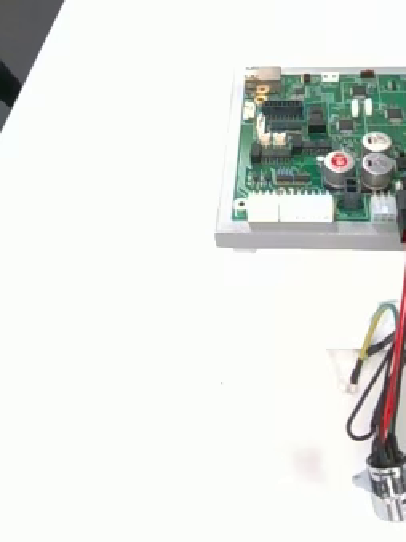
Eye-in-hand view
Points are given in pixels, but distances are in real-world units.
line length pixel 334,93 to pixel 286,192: 10.5 cm.
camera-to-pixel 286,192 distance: 39.0 cm.
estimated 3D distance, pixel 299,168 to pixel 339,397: 15.7 cm.
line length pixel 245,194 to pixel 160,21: 42.3 cm.
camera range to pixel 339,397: 43.4 cm.
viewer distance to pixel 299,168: 40.1 cm.
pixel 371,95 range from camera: 43.7 cm.
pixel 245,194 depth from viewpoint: 39.8 cm.
